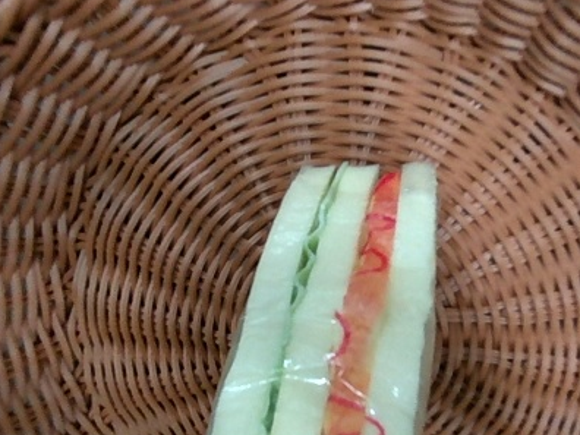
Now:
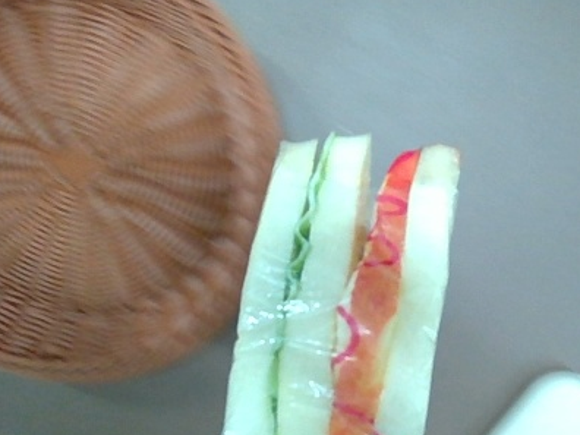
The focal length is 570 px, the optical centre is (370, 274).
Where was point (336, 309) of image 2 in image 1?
moved
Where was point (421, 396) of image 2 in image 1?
moved
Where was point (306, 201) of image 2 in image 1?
moved
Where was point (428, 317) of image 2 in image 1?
moved
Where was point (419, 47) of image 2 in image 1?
out of view
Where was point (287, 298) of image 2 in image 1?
moved
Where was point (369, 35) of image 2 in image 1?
out of view
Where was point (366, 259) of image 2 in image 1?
moved
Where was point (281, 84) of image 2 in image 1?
out of view
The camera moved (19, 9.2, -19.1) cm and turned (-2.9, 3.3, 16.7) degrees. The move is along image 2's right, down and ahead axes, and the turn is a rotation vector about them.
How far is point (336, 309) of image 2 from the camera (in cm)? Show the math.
In image 1: it moved, so can't triangulate
Depth ≈ 11.6 cm
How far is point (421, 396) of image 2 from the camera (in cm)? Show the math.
In image 1: it moved, so can't triangulate
Depth ≈ 11.3 cm
